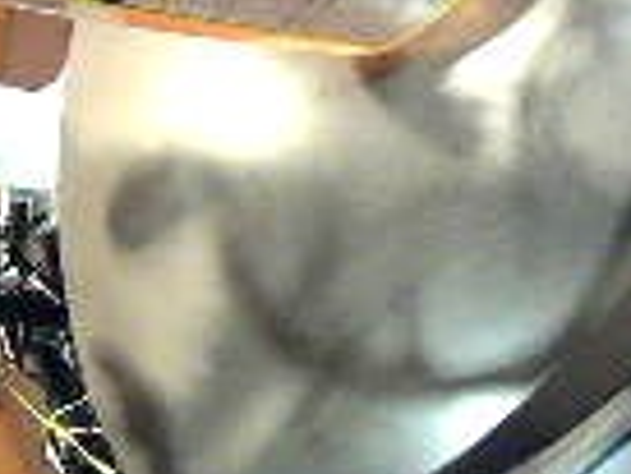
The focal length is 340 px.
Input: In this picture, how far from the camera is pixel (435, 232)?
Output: 105 millimeters
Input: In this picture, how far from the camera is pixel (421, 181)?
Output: 104 millimeters
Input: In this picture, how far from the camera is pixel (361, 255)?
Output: 114 millimeters
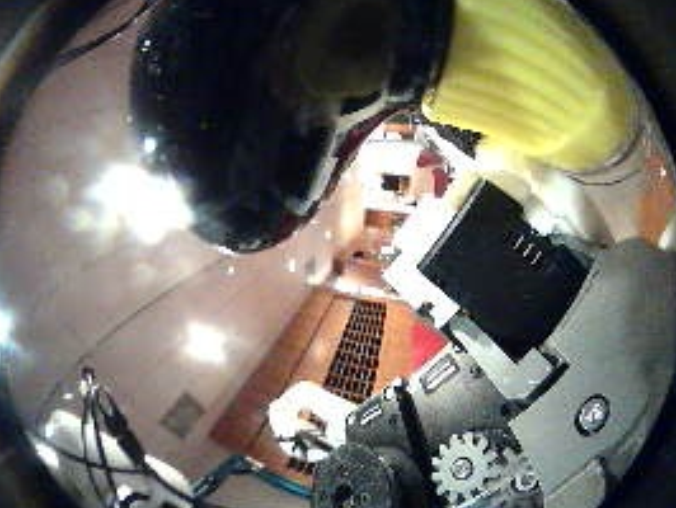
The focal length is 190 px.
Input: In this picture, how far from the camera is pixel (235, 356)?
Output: 2428 millimeters
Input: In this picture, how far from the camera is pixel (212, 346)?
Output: 2033 millimeters
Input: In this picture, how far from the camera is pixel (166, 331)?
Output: 1445 millimeters
